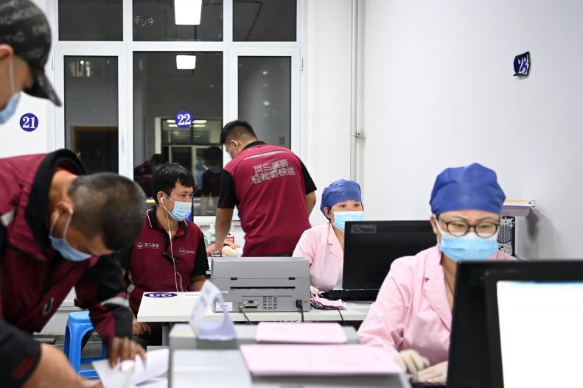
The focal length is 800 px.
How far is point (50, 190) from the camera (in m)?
1.825
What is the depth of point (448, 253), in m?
2.205
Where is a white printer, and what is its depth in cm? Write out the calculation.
Location: (262, 283)
Edge pixels: (211, 280), (309, 286)
Size in pixels = √((309 − 211)² + (286 − 280)²) = 98 px
True size ≈ 34.9 cm
Distance = focal length × true size / size in pixels = 800 × 34.9 / 98 = 284.9 cm
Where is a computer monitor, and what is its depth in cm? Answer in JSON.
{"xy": [475, 328], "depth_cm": 170.5}
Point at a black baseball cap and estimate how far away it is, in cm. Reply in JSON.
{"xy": [14, 31], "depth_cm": 156.7}
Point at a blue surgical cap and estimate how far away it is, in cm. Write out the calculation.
Location: (466, 190)
Edge pixels: (431, 192), (501, 188)
Size in pixels = √((501 − 431)² + (192 − 188)²) = 70 px
True size ≈ 18.9 cm
Distance = focal length × true size / size in pixels = 800 × 18.9 / 70 = 216.0 cm
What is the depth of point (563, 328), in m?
1.584
